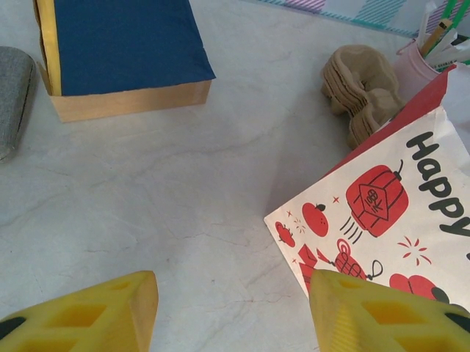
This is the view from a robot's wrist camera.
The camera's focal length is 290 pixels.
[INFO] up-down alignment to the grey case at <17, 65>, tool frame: 41 millimeters up
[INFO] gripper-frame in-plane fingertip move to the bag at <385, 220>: 115 millimeters to the right; 50 millimeters down
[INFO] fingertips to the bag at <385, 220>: 167 millimeters
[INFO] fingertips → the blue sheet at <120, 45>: 421 millimeters
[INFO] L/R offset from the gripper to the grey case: 268 millimeters to the left
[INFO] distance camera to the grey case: 358 millimeters
